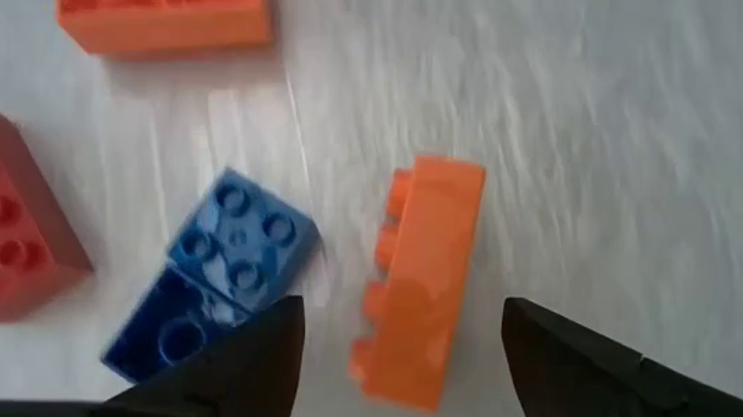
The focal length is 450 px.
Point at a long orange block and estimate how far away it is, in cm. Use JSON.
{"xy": [424, 245], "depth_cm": 11.5}
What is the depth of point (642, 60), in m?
0.163
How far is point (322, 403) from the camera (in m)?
0.141
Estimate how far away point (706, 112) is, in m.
0.159
